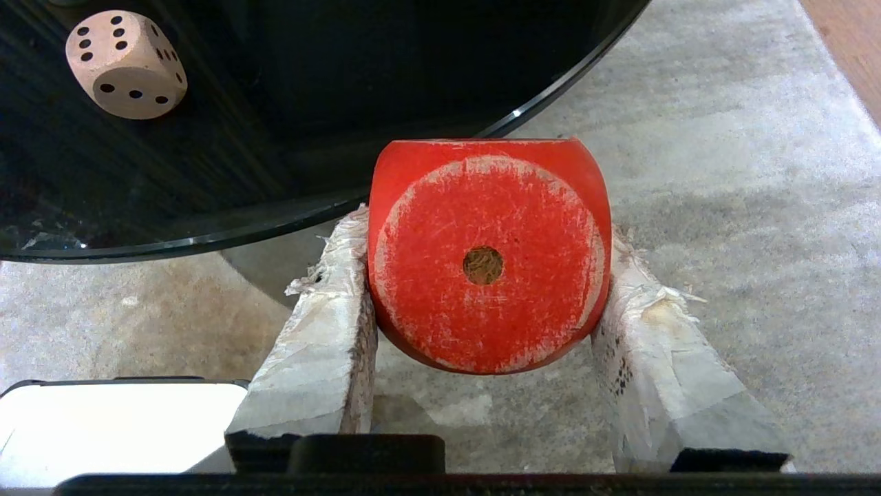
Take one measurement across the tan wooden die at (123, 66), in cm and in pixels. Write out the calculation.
Real size ≈ 6.2 cm
Endpoints: (86, 92), (166, 38)
Size in the image = √((166 − 86)² + (92 − 38)²) = 97 px
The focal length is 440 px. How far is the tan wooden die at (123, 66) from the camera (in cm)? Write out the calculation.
Depth = focal length × real size ÷ size in the image = 440 × 6.2 ÷ 97 = 28.1 cm
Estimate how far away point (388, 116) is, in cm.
29.4
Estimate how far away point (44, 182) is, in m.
0.29
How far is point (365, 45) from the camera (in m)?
0.32
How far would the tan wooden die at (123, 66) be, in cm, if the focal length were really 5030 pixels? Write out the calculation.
Depth = focal length × real size ÷ size in the image = 5030 × 6.2 ÷ 97 = 321.5 cm
